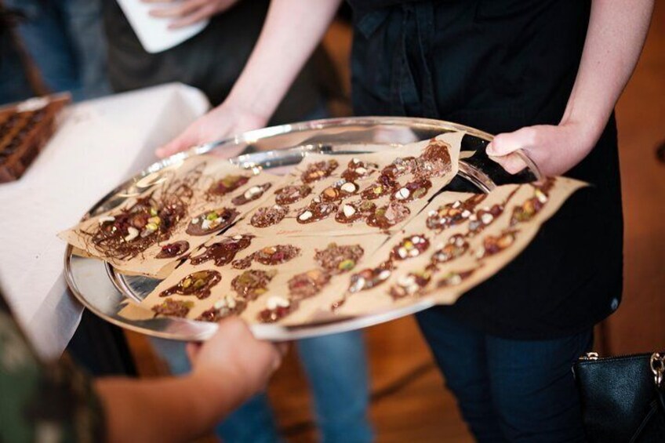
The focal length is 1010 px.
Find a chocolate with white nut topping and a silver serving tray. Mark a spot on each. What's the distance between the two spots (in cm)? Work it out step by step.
Chocolate with white nut topping: pixel (194, 285), depth ≈ 97.5 cm
Silver serving tray: pixel (280, 160), depth ≈ 117.9 cm
Offset across the image ≈ 15.1 cm
Depth offset = 117.9 - 97.5 = 20.4 cm
Straight-line distance = √(offset across the image² + depth offset²) = √(15.1² + 20.4²) = 25.4 cm
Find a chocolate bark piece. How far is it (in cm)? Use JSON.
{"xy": [223, 250], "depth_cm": 102.2}
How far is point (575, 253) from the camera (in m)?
1.04
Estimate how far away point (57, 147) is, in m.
1.31
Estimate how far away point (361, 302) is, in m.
0.90
